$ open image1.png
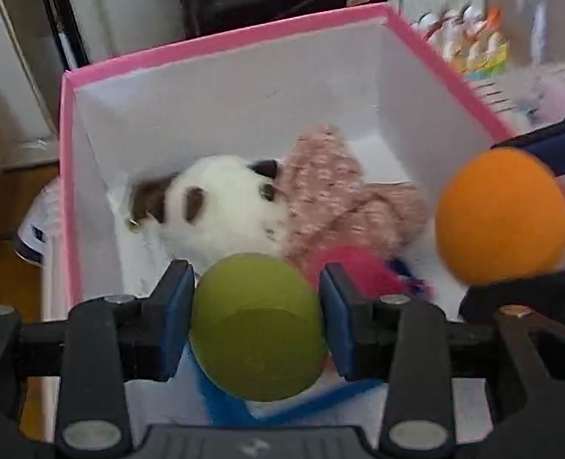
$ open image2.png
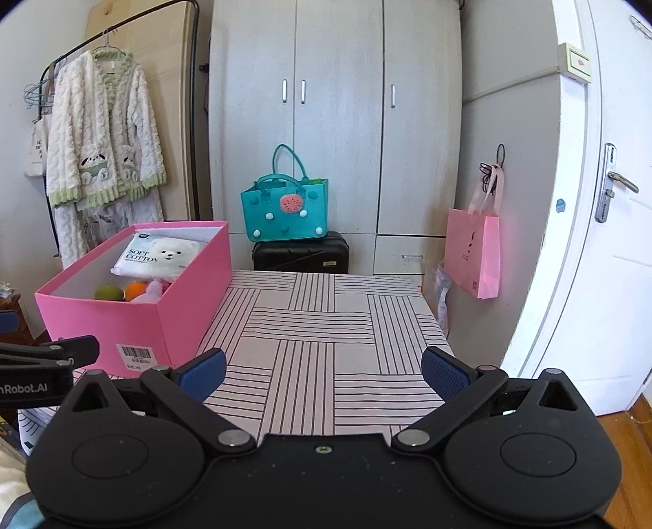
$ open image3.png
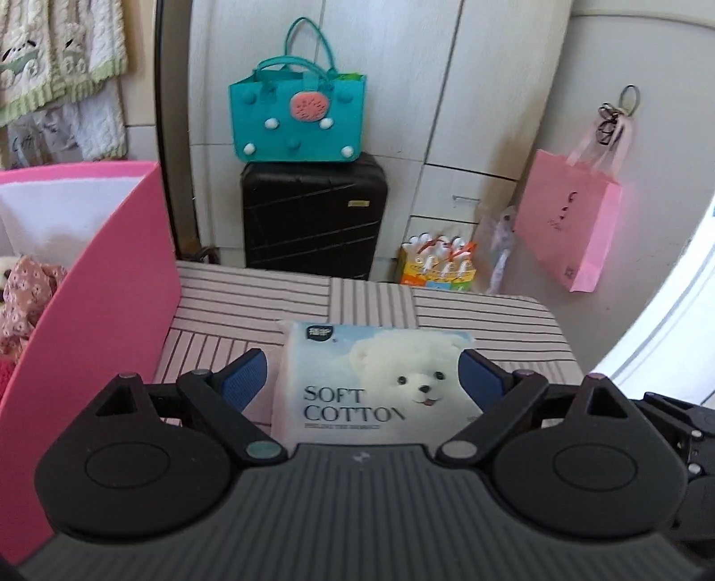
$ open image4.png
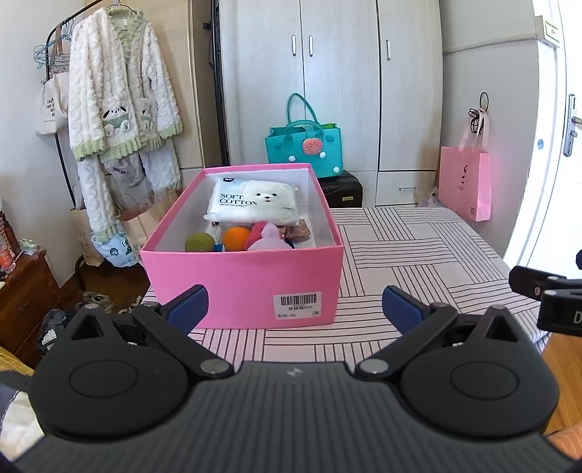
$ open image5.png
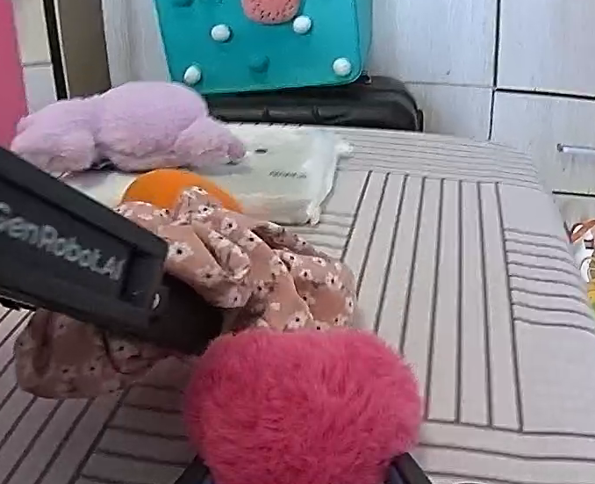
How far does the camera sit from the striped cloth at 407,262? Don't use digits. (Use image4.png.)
Forty centimetres
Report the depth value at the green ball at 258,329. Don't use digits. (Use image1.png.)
Fourteen centimetres
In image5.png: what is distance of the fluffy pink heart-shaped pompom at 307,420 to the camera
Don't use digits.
Thirteen centimetres
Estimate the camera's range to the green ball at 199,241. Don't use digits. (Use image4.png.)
Thirty-eight centimetres
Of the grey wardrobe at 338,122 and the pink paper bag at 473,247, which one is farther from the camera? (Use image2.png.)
The grey wardrobe
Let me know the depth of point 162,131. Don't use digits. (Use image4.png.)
One hundred five centimetres
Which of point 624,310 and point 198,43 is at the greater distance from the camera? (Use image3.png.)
Point 198,43
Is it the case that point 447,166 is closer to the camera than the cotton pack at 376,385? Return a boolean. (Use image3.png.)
False
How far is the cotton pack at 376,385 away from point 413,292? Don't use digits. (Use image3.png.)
Eleven centimetres
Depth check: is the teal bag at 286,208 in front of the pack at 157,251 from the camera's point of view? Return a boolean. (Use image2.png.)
False
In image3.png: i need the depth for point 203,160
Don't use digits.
Eighty-six centimetres
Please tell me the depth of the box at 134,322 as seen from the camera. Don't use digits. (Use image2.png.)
Twenty-six centimetres
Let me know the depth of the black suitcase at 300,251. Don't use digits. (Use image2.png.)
One hundred six centimetres
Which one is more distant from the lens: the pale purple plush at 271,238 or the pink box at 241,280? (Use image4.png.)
The pale purple plush
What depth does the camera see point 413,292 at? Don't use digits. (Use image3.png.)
Twenty-eight centimetres
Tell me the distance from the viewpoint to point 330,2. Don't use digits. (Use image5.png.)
Eighty-nine centimetres
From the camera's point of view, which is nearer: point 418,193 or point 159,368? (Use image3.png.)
Point 159,368
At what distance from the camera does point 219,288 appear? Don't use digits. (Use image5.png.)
Sixteen centimetres
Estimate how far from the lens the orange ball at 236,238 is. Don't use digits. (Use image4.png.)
Thirty-eight centimetres
